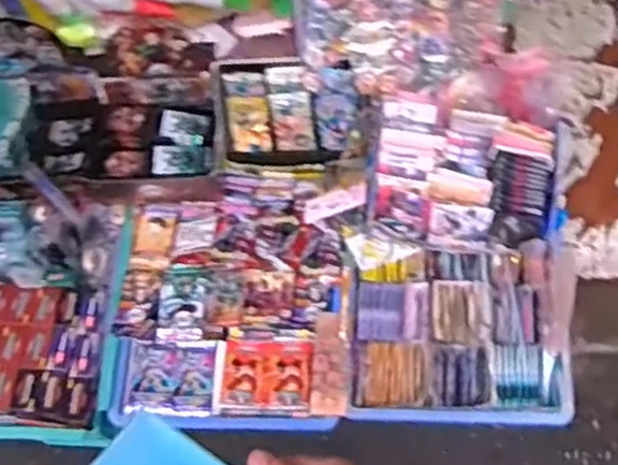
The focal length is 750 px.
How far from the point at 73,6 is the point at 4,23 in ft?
0.386

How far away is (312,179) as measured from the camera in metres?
1.318

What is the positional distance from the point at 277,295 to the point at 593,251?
1.929 feet

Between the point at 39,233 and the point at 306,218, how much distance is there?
1.449 ft

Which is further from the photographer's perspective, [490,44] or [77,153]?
[77,153]

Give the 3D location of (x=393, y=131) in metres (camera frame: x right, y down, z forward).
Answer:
(0.141, -0.164, 1.260)

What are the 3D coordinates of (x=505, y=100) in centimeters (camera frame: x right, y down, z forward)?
(32.3, -21.3, 123.7)

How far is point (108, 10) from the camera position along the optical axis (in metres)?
1.284

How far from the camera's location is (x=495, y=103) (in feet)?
4.070

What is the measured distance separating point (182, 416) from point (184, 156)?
17.07 inches

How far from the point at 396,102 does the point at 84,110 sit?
53.7 centimetres

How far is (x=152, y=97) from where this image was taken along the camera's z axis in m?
1.390

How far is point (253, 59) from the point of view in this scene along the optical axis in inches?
51.37

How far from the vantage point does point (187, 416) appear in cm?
121.4

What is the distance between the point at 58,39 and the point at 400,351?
2.539 ft

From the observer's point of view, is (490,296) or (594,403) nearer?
(490,296)

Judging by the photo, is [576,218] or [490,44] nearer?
[490,44]

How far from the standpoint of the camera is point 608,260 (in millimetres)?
1347

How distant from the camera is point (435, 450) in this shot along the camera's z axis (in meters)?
1.345

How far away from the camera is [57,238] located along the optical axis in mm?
1281

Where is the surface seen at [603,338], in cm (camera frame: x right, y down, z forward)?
(52.8, 18.9, 129.8)
